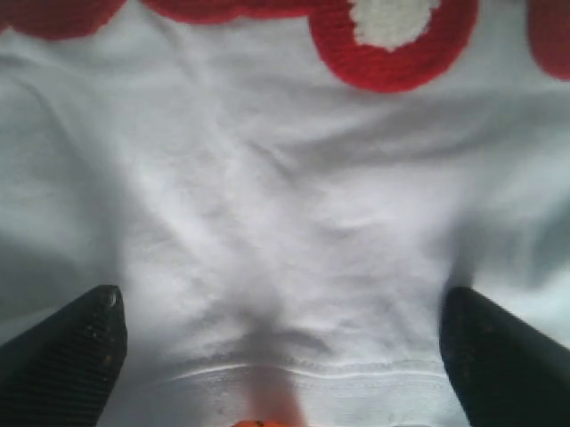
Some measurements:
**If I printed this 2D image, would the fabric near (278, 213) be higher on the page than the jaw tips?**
yes

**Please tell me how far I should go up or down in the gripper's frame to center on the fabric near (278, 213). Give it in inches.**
1.0 up

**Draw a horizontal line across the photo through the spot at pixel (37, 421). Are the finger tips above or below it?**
above

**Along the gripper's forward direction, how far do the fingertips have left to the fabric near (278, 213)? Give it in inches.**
0.4

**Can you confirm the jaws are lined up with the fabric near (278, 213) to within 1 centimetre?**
no

